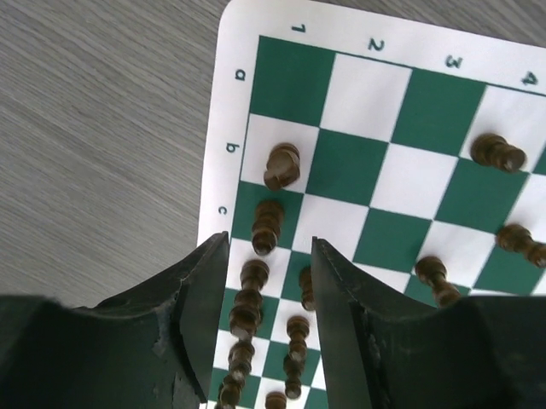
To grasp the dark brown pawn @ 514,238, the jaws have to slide right.
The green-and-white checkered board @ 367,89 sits 89mm from the gripper's fingertips.
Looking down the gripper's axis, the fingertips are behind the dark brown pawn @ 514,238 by 16mm.
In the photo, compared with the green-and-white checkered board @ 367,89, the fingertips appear lower.
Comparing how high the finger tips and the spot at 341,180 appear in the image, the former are lower.
